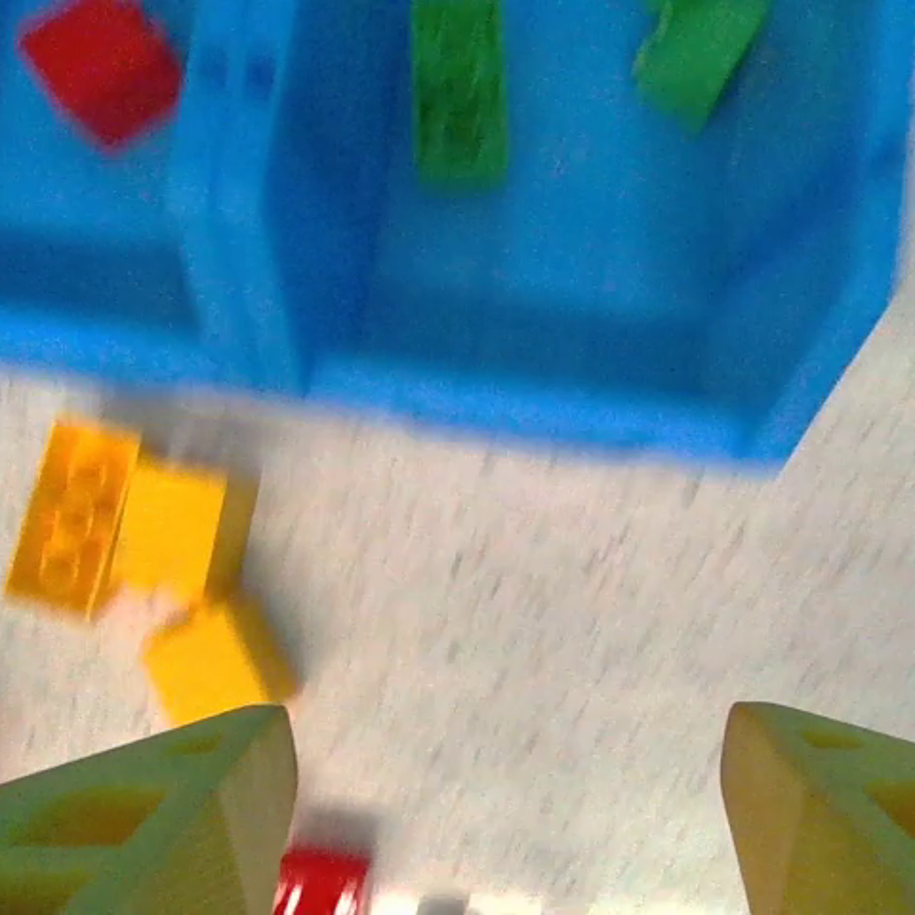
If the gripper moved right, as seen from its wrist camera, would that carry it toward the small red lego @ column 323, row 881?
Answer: No.
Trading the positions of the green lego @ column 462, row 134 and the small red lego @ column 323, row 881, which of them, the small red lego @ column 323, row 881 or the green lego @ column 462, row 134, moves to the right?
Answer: The small red lego.
